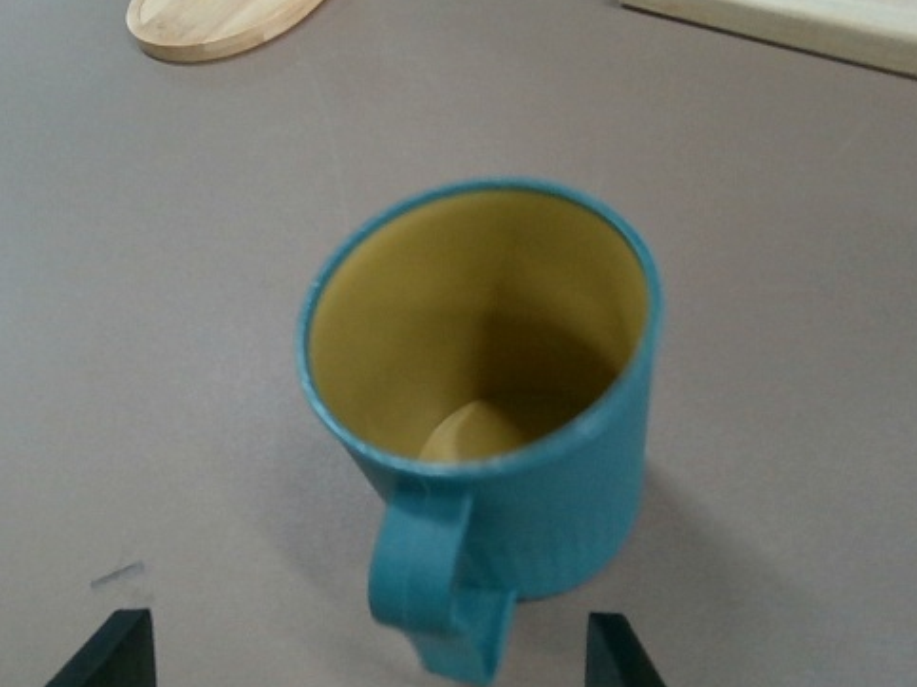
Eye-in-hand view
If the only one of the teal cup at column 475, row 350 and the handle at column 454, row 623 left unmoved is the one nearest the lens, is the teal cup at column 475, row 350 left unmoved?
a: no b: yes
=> a: no
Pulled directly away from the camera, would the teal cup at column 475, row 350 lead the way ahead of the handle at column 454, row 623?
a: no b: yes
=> b: yes
